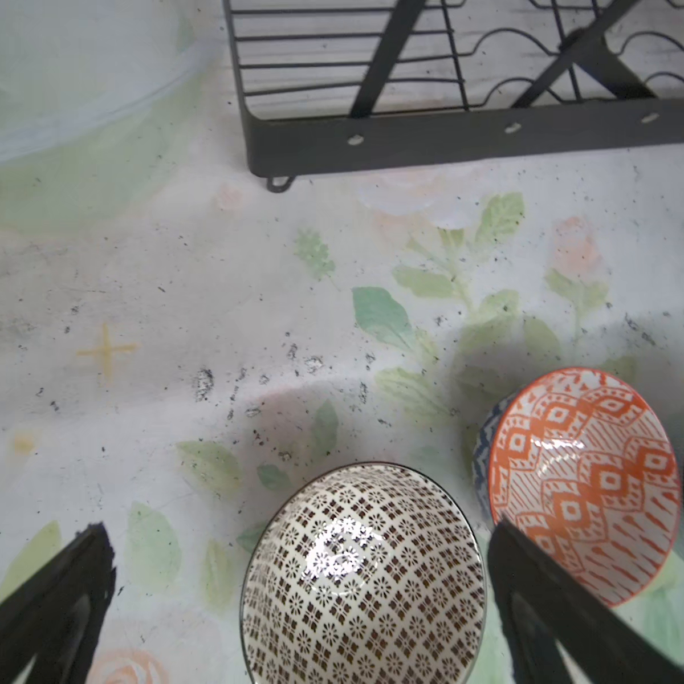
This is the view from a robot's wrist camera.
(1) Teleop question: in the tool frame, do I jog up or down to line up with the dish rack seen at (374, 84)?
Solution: up
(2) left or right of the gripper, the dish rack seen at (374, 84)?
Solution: right
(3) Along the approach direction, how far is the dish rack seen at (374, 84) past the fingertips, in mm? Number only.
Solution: 146
